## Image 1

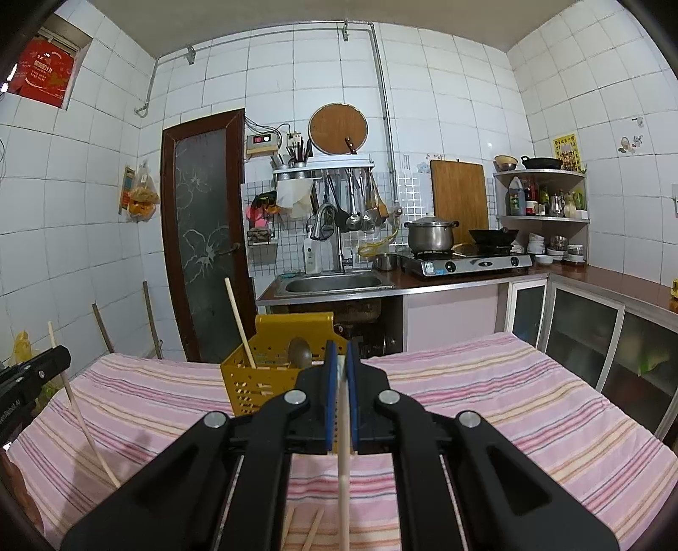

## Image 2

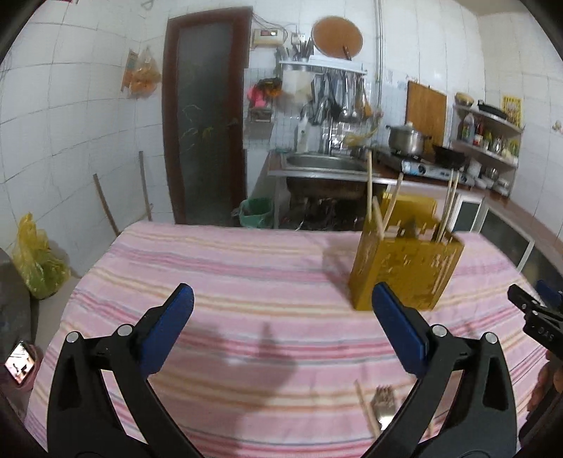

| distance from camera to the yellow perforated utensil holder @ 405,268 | 0.8 feet. |
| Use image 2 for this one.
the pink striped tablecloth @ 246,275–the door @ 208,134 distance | 4.5 feet. |
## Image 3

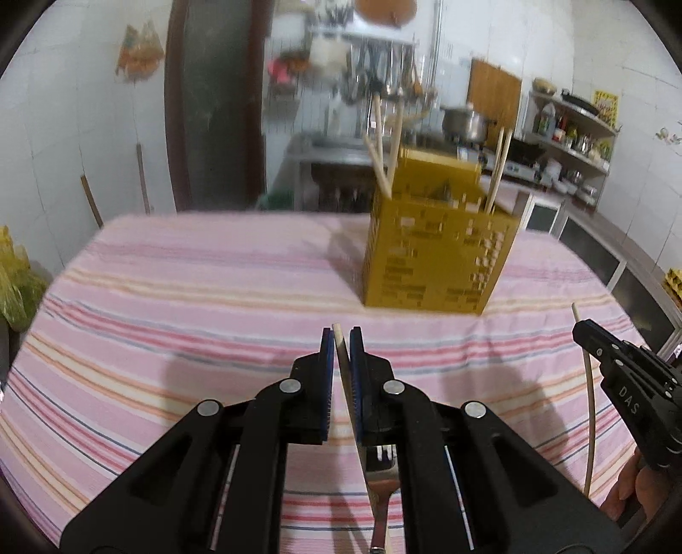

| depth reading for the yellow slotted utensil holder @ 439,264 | 0.8 feet. |
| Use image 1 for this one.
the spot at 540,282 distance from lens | 3.7 feet. |
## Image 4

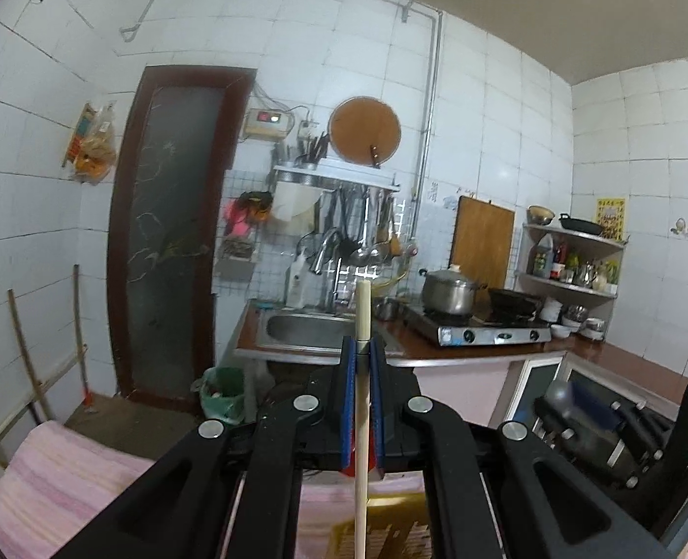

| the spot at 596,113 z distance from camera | 4.7 feet. |
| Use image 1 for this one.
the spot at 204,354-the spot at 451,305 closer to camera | The spot at 451,305. |
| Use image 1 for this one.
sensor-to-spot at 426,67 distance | 4.5 feet. |
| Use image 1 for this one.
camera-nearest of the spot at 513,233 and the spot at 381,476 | The spot at 381,476. |
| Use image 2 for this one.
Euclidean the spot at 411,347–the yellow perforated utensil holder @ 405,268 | 0.7 feet. |
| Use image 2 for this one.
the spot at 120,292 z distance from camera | 0.9 feet. |
